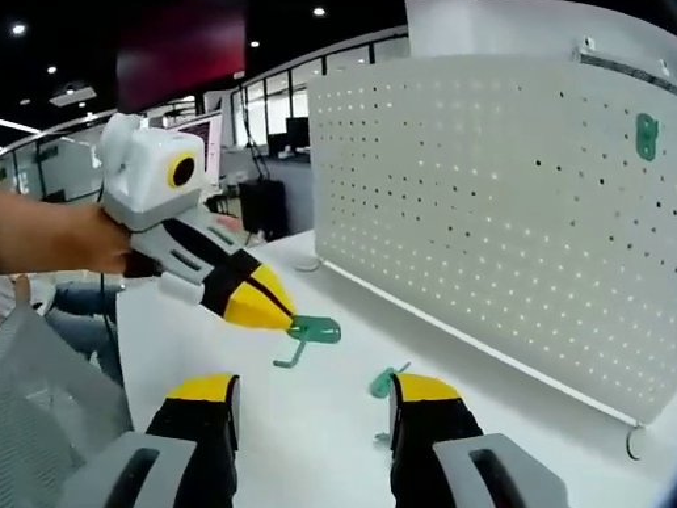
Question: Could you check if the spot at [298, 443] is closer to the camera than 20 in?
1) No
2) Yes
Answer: 2)

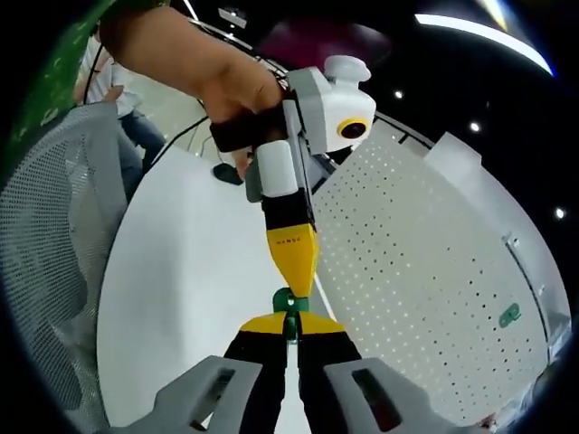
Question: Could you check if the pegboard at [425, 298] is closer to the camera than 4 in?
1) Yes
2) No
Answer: 2)

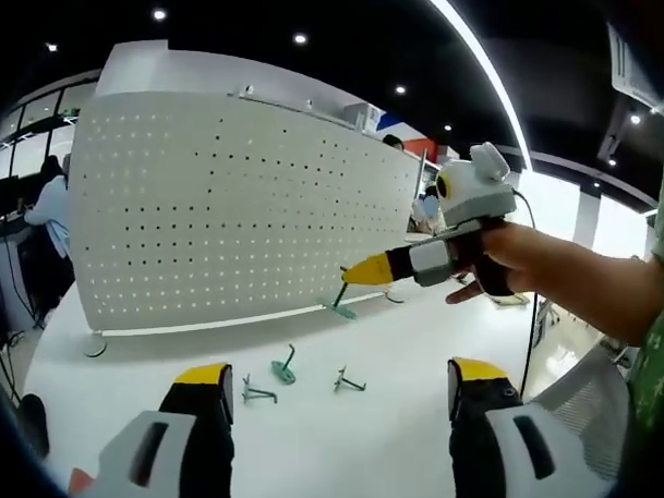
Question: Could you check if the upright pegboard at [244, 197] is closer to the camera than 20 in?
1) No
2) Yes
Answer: 2)

